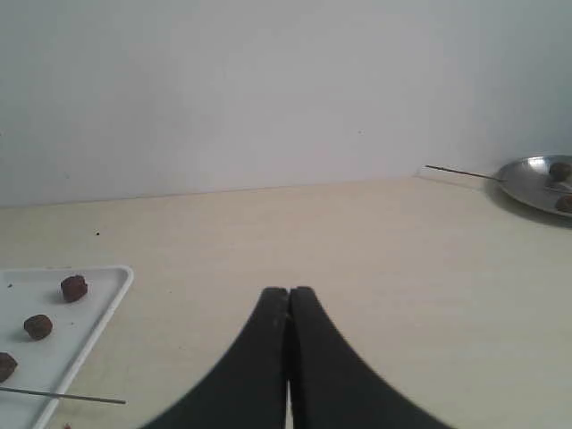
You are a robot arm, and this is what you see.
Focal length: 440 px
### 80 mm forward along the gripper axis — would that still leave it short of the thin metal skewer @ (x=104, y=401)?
yes

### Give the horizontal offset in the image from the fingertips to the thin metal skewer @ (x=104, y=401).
144 mm left.

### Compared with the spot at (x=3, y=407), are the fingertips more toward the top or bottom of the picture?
Top.

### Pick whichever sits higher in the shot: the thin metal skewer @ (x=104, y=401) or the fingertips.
The fingertips.

